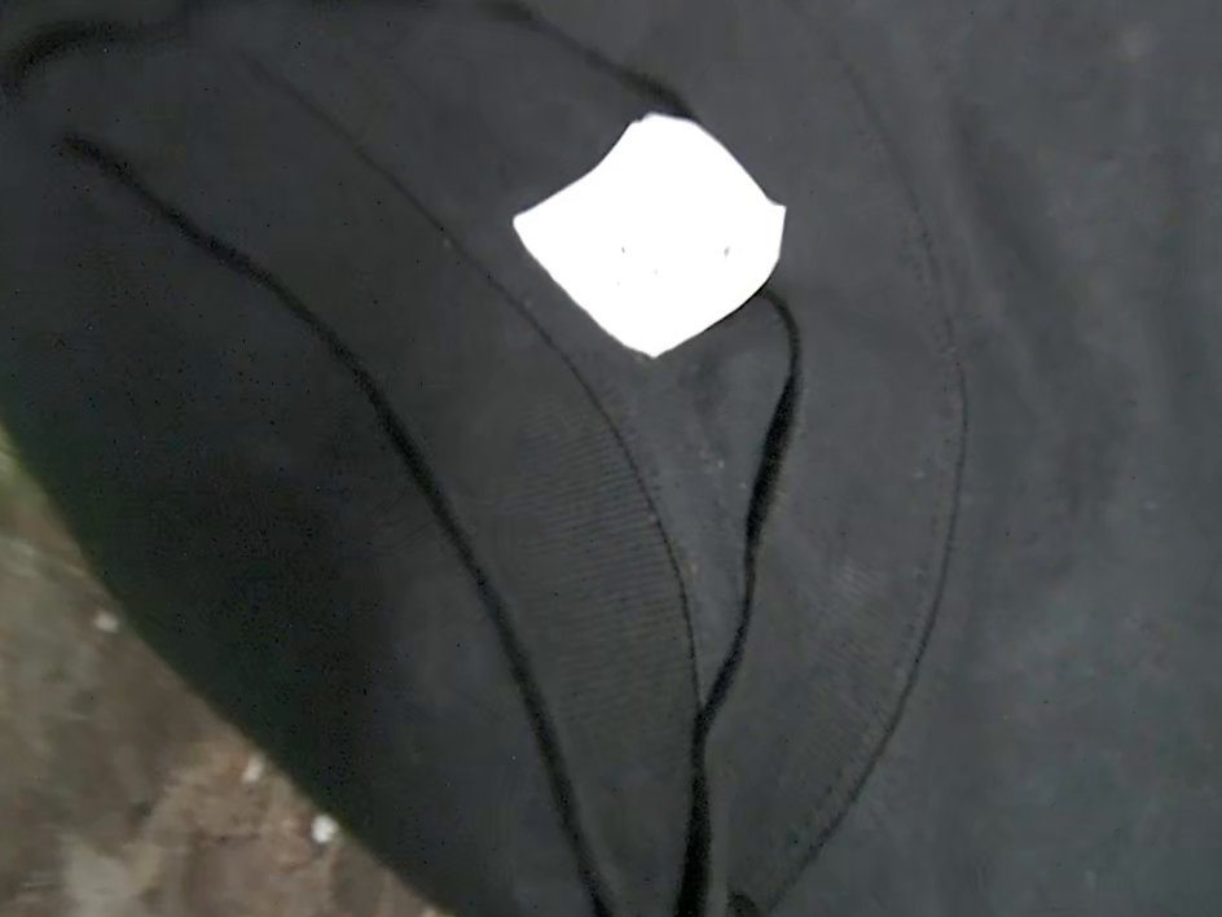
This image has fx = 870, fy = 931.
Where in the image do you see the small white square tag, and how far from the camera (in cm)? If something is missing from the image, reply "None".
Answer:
(650, 231), 13.6 centimeters
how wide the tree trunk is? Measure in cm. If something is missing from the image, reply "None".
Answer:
None
